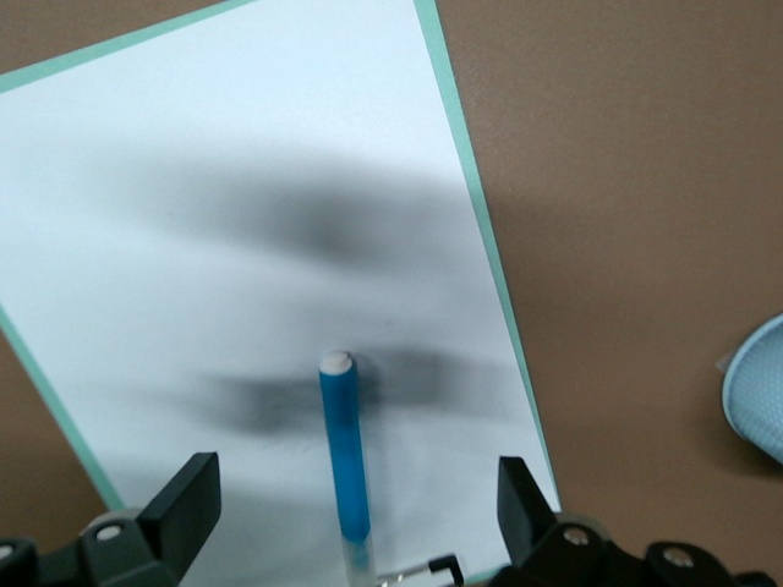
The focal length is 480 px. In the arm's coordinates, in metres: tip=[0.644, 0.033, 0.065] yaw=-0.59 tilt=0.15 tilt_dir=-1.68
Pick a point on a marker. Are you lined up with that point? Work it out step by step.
Marker: at (338, 367)
Going straight down, the gripper lands at: (361, 392)
Error right in the image: about -0.010 m
Error up in the image: about 0.014 m
Image right, in the arm's axes = (cos(yaw), sin(yaw)) = (cos(-0.59), sin(-0.59)) = (0.831, -0.556)
Image up, in the arm's axes = (-sin(yaw), cos(yaw)) = (0.556, 0.831)
Move = error right * image right + error up * image up = -0.010 * (0.831, -0.556) + 0.014 * (0.556, 0.831) = (-0.001, 0.017) m
Target = tip + move = (0.644, 0.033) + (-0.001, 0.017) = (0.643, 0.050) m
Length of the move = sqrt((-0.001)^2 + 0.017^2) = 0.017 m
Lined up (within 0.02 m)? 0.017 < 0.02, so yes
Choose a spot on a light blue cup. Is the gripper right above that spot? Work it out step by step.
Light blue cup: at (754, 376)
Going straight down, the gripper lands at: (361, 392)
Error right in the image: about 0.189 m
Error up in the image: about 0.004 m
Image right, in the arm's axes = (cos(yaw), sin(yaw)) = (cos(-0.59), sin(-0.59)) = (0.831, -0.556)
Image up, in the arm's axes = (-sin(yaw), cos(yaw)) = (0.556, 0.831)
Move = error right * image right + error up * image up = 0.189 * (0.831, -0.556) + 0.004 * (0.556, 0.831) = (0.159, -0.102) m
Target = tip + move = (0.644, 0.033) + (0.159, -0.102) = (0.803, -0.069) m
Length of the move = sqrt(0.159^2 + (-0.102)^2) = 0.189 m
Lined up (within 0.02 m)? 0.189 >= 0.02, so no
